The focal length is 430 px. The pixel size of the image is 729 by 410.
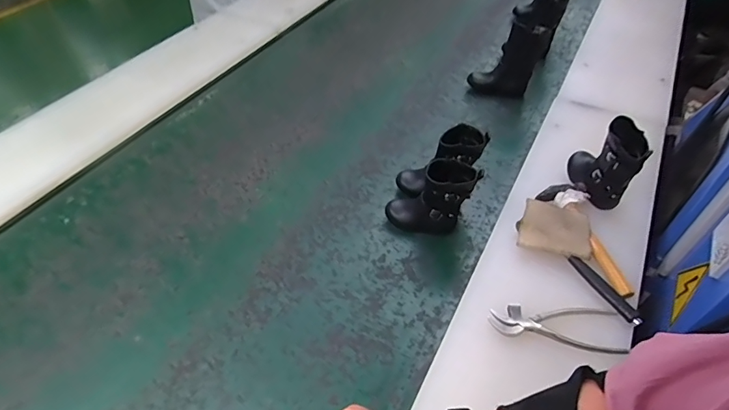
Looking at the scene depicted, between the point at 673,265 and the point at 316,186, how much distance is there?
2.339 feet

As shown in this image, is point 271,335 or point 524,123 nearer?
point 271,335

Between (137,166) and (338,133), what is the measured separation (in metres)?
0.479

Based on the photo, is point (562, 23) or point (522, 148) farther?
point (562, 23)

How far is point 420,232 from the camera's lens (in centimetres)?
84.7

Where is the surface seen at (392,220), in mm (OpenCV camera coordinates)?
(55, 32, 857)

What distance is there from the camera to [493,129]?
1083 mm

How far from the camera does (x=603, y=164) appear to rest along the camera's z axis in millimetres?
748

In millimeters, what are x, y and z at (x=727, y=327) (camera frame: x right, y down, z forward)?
(463, 156, 551)

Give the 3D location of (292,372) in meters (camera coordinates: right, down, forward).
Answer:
(-0.111, 0.259, 0.668)

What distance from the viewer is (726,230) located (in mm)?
618

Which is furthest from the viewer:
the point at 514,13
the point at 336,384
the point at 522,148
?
the point at 514,13

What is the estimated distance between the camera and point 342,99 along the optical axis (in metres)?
1.226

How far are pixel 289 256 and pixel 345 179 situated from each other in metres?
0.230

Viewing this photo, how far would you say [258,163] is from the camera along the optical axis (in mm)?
1009

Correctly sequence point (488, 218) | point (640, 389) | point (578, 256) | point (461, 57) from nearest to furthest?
point (640, 389) < point (578, 256) < point (488, 218) < point (461, 57)

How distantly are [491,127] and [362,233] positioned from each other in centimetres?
46.8

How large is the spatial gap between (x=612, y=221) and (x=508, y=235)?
195 millimetres

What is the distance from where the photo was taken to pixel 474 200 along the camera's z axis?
89.7 centimetres

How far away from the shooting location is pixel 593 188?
0.798m

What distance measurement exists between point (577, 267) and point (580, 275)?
15 mm

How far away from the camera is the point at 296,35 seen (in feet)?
5.085

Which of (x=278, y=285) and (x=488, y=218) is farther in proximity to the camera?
(x=488, y=218)
